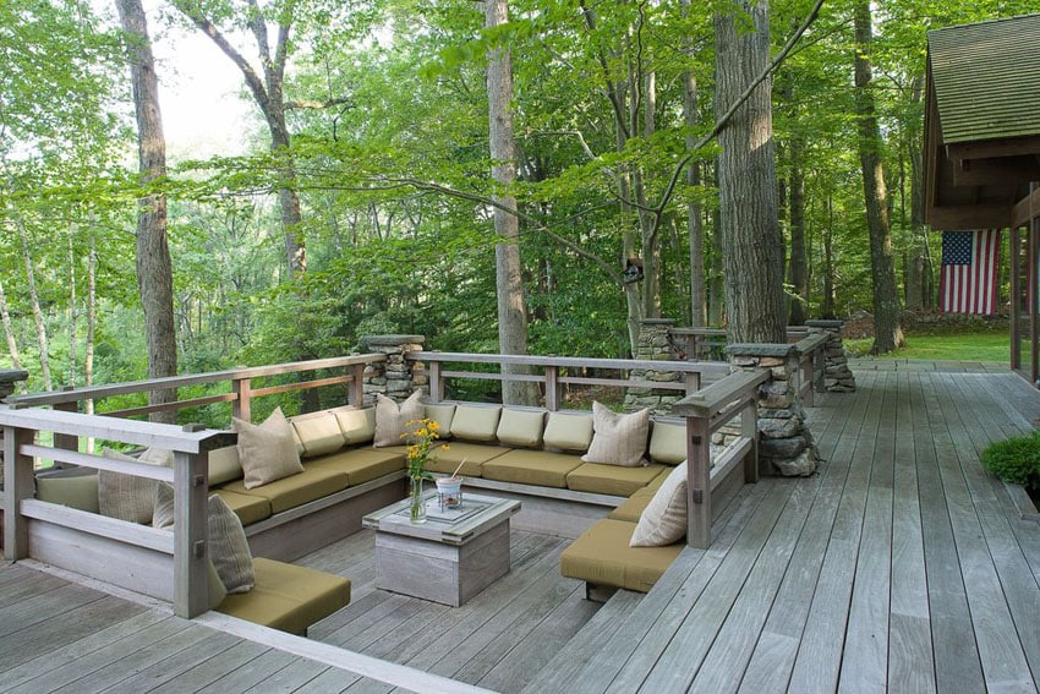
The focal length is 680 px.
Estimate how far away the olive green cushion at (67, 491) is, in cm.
339.1
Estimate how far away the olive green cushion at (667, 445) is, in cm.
523.8
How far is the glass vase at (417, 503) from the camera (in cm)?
435.9
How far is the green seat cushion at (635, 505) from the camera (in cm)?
422.9
